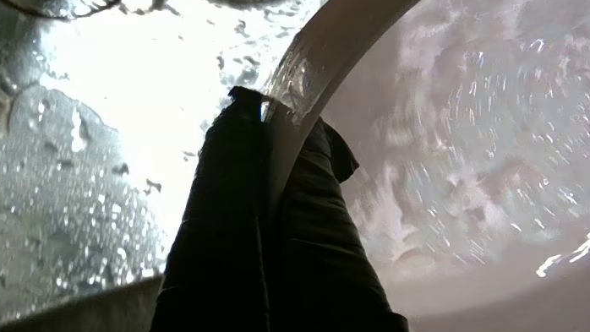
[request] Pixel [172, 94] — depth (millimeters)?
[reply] About 374 mm from the camera.
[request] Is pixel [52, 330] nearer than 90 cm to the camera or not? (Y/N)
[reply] Y
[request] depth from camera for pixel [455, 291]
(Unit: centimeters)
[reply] About 17.2 cm from the camera.
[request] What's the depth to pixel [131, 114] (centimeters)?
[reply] 37.1 cm from the camera.
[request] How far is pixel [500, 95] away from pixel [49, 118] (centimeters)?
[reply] Looks like 29.6 cm.
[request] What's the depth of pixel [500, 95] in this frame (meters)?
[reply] Somewhere near 0.160 m.
